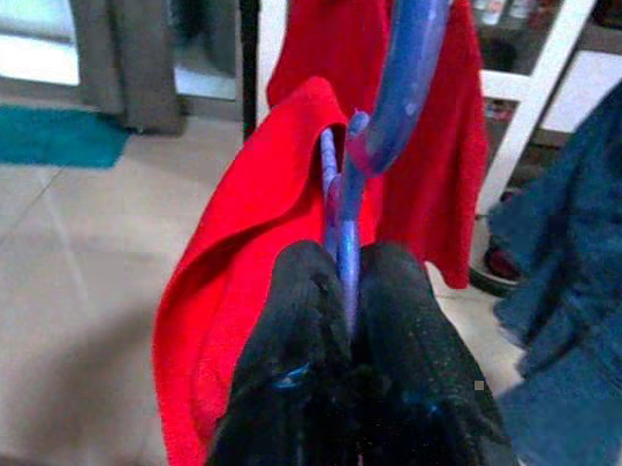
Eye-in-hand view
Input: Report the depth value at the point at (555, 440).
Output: Close to 47.5cm.
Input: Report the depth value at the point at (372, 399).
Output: Close to 6.2cm.
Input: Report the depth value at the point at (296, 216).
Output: Close to 15.2cm.
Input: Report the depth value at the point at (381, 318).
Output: Close to 7.1cm.
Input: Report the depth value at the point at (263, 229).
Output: Close to 14.8cm.
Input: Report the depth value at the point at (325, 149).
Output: Close to 15.3cm.
